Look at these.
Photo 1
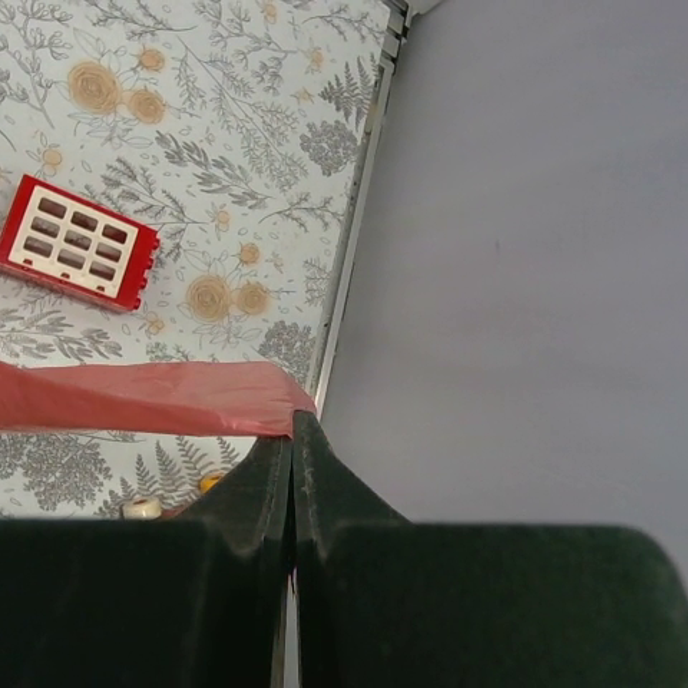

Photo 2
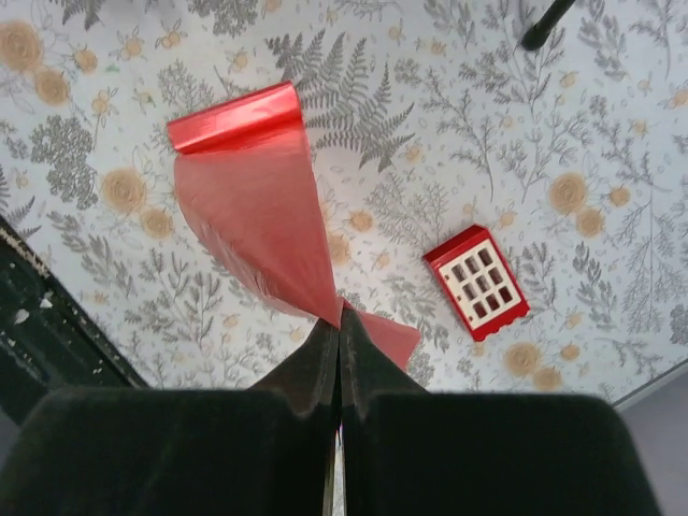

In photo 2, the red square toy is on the right.
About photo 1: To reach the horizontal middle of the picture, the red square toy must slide right.
